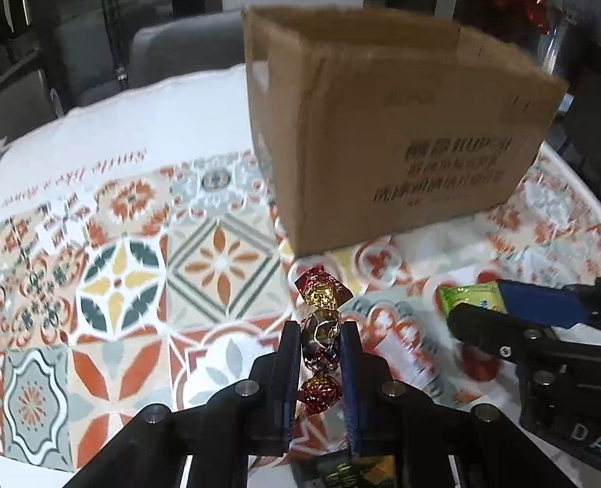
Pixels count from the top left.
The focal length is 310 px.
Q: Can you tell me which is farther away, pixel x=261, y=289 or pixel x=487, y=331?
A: pixel x=261, y=289
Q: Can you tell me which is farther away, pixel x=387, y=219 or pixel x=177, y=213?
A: pixel x=177, y=213
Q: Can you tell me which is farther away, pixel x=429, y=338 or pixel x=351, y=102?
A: pixel x=429, y=338
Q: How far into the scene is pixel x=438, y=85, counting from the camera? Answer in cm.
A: 13.4
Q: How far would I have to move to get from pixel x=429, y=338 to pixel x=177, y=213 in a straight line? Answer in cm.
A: 23.6
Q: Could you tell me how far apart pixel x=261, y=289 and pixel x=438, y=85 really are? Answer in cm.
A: 17.5
